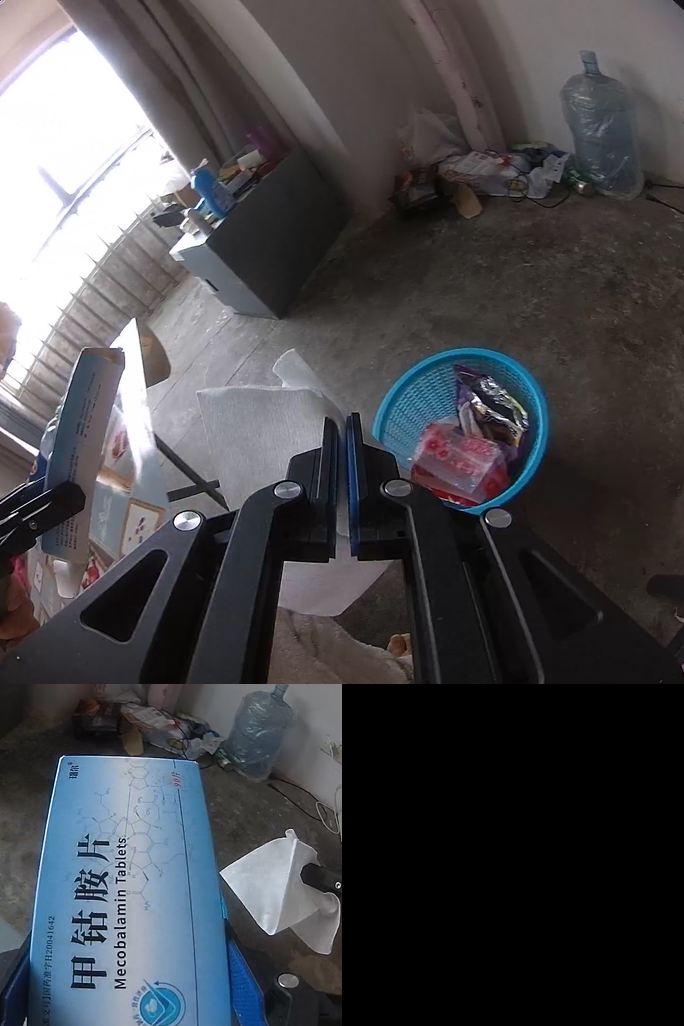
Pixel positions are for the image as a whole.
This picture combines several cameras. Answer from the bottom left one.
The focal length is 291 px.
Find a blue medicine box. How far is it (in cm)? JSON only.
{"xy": [127, 902], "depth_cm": 10.1}
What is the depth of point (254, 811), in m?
1.128
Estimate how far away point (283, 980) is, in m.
0.071
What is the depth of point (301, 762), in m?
1.302
